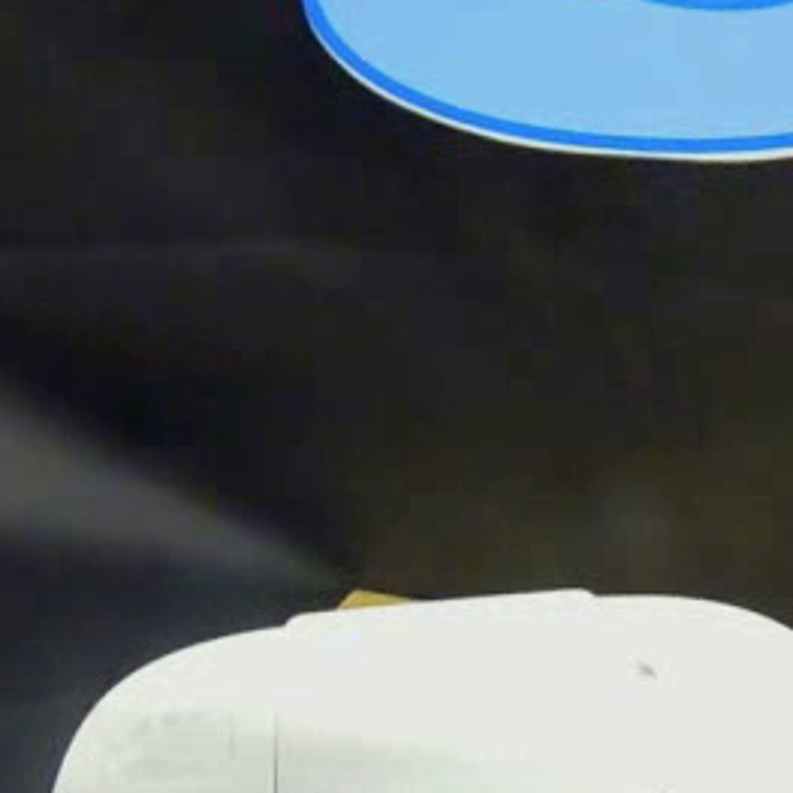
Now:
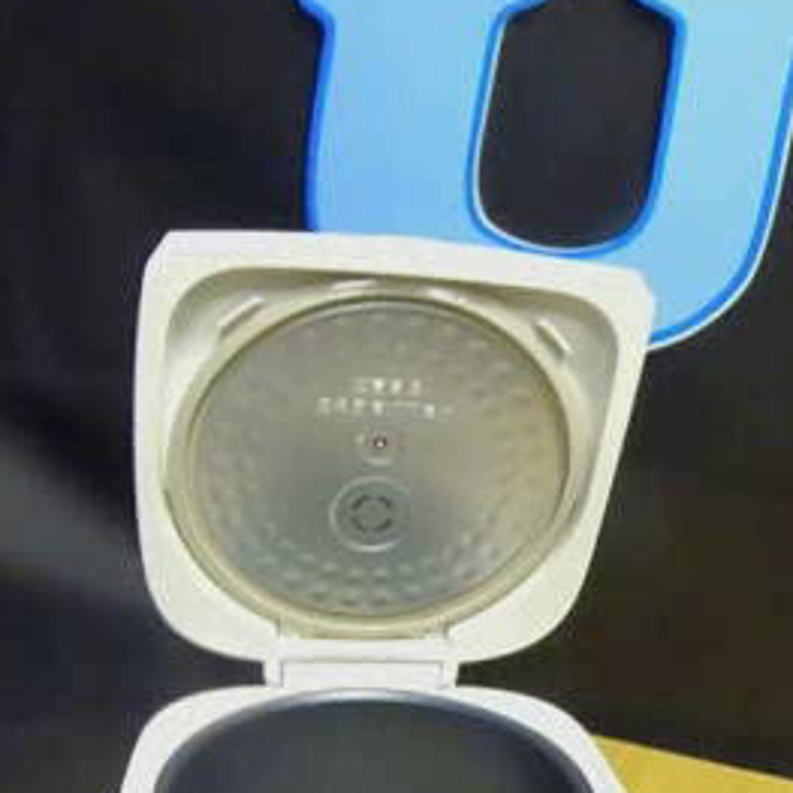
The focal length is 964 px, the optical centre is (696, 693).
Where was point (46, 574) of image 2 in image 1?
[7, 521]
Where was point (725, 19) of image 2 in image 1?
out of view
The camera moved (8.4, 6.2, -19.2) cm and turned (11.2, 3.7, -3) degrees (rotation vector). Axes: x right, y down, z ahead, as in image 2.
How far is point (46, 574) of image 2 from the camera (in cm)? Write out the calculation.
In image 1: (7, 521)
Lens distortion: too large to triangulate
Depth ~ 65.8 cm
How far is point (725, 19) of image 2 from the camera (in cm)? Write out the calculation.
In image 1: out of view, so can't triangulate
Depth ~ 40.6 cm
